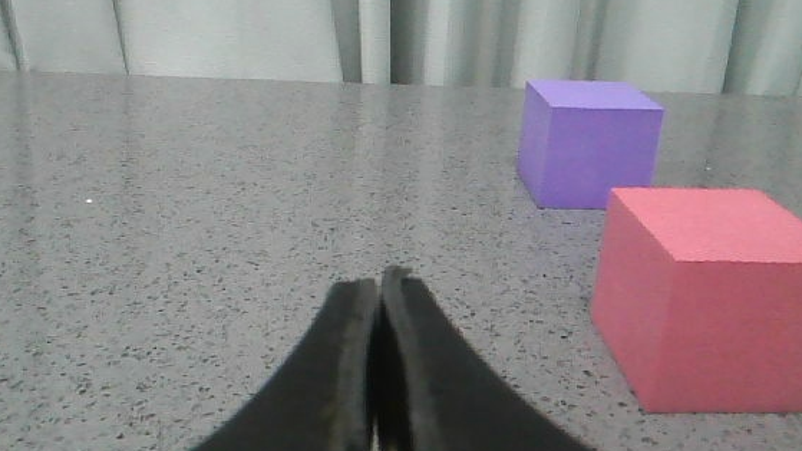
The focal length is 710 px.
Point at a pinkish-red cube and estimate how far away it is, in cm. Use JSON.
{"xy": [713, 300], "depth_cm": 22.8}
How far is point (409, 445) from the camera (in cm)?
7.7
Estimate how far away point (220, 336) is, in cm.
27.7
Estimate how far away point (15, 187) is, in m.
0.405
